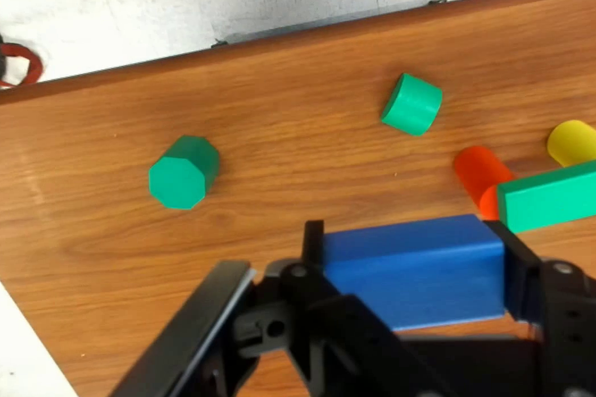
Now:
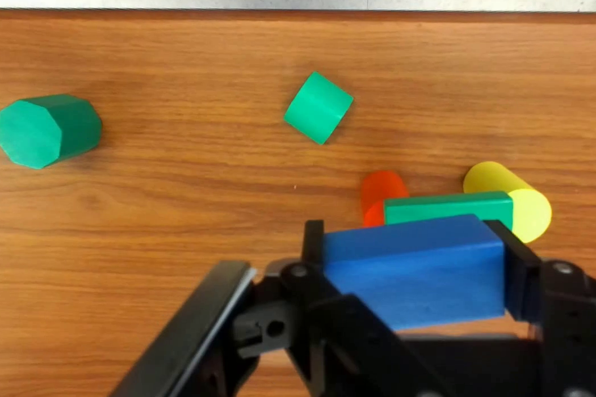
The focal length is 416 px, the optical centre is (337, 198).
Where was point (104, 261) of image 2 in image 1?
hidden
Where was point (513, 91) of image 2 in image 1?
[589, 53]
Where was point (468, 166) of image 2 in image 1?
[551, 128]
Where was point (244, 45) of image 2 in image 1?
[336, 62]
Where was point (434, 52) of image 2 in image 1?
[513, 33]
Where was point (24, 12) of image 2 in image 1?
[133, 71]
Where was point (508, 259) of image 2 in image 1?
on the gripper
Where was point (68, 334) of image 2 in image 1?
hidden
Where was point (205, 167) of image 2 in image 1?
[314, 173]
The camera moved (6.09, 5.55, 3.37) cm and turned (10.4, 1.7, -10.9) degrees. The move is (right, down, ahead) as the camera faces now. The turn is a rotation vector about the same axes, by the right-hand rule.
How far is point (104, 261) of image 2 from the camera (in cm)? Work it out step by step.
In image 1: hidden, so can't triangulate
Estimated depth ≈ 30.7 cm
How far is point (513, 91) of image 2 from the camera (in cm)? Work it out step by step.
In image 1: (589, 53)
Lens distortion: small
With the camera's turn undone = (589, 53) rotated by (-10.4, -1.7, 10.9) degrees = (579, 180)
Parallax in y = 180 - 91 = 89 px
Pixels from centre = 180 - 198 = -18 px
Depth = (focal length × move down - pixels from centre × move ahead) / parallax = (416 × 5.55 - (-18) × 3.37) / 89 = (2308.8 - (-60.66)) / 89 = 2369.46 / 89 = 26.6 cm
